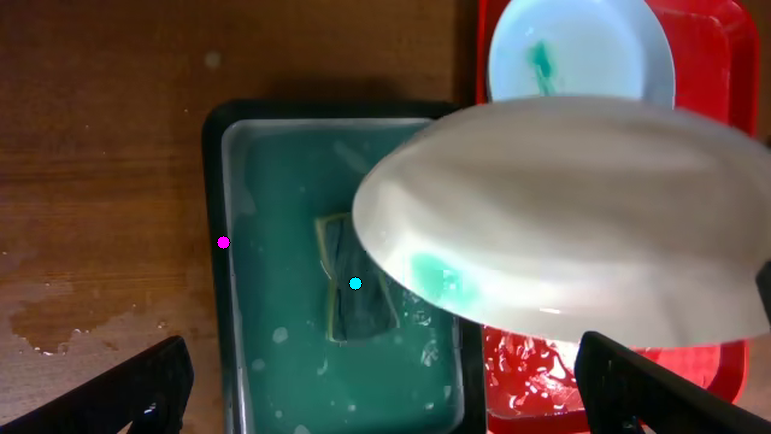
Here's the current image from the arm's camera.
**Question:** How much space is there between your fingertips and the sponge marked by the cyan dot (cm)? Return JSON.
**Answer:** {"estimate_cm": 20.1}

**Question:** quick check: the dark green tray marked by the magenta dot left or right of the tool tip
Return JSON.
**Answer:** {"estimate": "left"}

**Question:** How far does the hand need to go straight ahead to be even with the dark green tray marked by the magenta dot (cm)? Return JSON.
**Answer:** {"estimate_cm": 17.3}

